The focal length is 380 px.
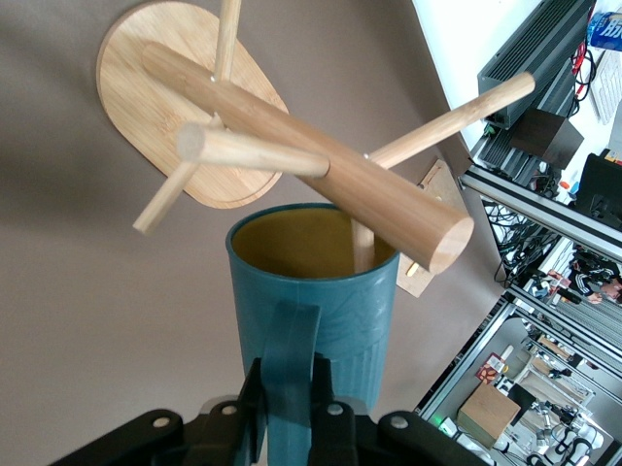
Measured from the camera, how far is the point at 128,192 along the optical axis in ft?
1.134

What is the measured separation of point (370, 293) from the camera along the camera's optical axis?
0.485ft

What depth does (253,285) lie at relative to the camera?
14.9 centimetres

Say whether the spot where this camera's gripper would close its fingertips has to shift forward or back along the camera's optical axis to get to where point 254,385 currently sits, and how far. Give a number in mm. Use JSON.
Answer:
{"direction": "back", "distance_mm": 29}

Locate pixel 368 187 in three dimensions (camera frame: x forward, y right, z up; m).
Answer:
(0.146, 0.021, 0.019)

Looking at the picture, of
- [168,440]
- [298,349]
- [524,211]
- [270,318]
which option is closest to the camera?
[168,440]

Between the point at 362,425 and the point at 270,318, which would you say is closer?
the point at 362,425

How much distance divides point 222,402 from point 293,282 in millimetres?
46

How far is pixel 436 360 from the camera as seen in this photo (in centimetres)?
152.0

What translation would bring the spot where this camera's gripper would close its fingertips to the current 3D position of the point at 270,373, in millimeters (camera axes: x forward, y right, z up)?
(-37, -4, 16)

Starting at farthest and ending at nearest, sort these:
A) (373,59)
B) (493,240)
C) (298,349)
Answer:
(493,240), (373,59), (298,349)

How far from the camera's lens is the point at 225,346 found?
558 millimetres

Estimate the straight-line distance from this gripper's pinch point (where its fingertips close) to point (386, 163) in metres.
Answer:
0.106

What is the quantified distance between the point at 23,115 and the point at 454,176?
680mm

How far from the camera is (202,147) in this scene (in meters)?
0.110

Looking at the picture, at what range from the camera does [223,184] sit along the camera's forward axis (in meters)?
0.403

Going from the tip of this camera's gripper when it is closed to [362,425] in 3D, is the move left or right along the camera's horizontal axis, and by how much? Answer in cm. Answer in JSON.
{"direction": "right", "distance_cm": 2.5}

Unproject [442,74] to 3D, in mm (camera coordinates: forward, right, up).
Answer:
(562, 193, 245)

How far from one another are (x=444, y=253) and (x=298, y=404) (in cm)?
7.3

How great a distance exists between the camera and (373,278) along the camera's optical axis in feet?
0.476

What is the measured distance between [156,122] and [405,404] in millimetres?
1565

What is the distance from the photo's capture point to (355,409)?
14.6 cm

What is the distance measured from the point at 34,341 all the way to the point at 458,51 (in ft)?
2.119

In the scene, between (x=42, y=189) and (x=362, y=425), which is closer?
(x=362, y=425)

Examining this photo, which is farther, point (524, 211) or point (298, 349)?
point (524, 211)

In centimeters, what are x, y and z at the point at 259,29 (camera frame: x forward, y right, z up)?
(34.5, -5.1, 19.2)

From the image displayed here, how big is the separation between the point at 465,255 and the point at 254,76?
2.914 feet
